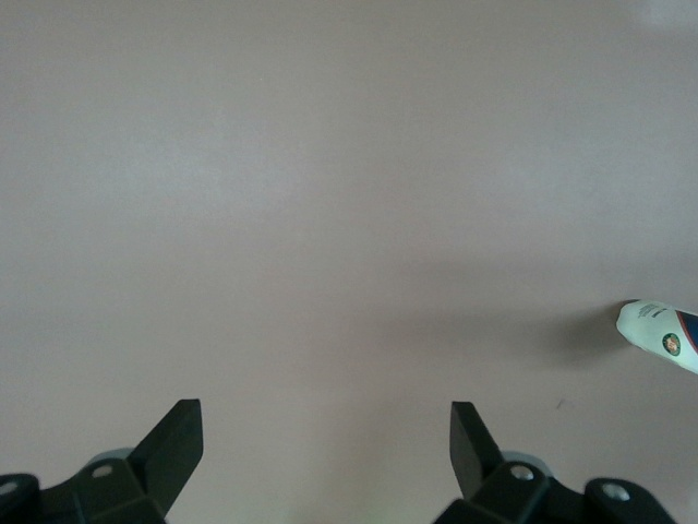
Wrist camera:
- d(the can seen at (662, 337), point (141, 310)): 74.4 cm
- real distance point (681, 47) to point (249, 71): 62.7 cm
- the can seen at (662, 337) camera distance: 56.4 cm
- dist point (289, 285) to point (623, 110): 56.1 cm
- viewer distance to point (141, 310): 64.0 cm
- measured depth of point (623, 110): 62.1 cm
